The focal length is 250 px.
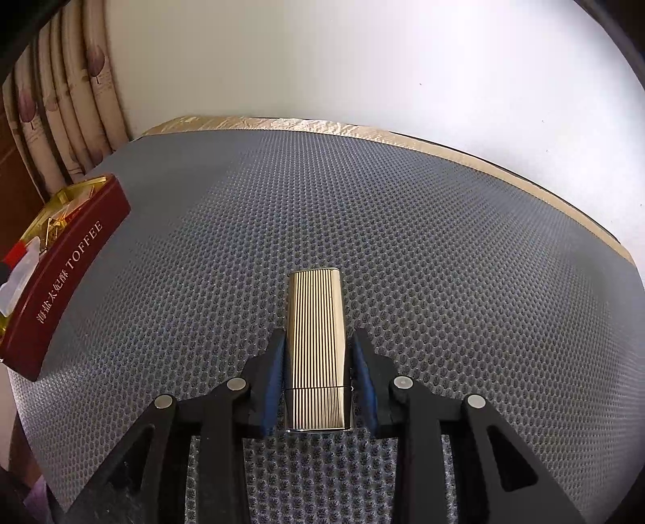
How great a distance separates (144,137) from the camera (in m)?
0.470

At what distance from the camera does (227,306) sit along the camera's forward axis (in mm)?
157

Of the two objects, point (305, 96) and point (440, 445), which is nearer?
point (440, 445)

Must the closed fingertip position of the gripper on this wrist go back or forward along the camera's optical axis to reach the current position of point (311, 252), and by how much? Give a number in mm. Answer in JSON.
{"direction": "forward", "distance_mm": 56}

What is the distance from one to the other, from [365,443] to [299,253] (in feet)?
0.446

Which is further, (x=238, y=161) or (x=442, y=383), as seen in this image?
(x=238, y=161)

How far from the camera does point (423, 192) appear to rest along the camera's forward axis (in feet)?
0.787

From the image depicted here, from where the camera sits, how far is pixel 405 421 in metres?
0.062

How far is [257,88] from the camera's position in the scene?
399 mm

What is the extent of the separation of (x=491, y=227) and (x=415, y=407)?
8.60 inches

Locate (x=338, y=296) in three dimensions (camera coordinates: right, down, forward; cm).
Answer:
(1.0, 1.2, 12.9)

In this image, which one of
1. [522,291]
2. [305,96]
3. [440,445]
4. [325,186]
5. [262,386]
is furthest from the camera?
[305,96]

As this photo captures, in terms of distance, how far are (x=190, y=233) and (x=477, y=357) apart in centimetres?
25.0

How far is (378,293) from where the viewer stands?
0.161 meters

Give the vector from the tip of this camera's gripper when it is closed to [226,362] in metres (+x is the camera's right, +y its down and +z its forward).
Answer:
(-0.056, 0.016, 0.004)

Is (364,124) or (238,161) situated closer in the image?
(238,161)

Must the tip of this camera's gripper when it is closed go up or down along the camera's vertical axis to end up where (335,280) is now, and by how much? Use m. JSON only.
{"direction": "up", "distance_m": 0.033}

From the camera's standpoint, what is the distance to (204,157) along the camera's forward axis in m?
0.311

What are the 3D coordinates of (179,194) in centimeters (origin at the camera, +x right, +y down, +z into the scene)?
(-16.6, -9.4, 25.0)

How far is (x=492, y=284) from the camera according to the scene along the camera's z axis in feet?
0.544

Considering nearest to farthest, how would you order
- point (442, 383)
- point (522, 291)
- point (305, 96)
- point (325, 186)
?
point (442, 383)
point (522, 291)
point (325, 186)
point (305, 96)

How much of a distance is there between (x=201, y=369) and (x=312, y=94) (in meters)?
0.468

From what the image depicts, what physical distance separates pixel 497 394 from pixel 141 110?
1029 millimetres

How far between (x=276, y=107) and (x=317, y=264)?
425mm

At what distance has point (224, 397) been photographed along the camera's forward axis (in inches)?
2.77

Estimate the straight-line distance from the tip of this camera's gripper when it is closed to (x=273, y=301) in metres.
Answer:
0.046

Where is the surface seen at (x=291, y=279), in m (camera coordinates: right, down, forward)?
(-0.015, 0.003, 0.136)
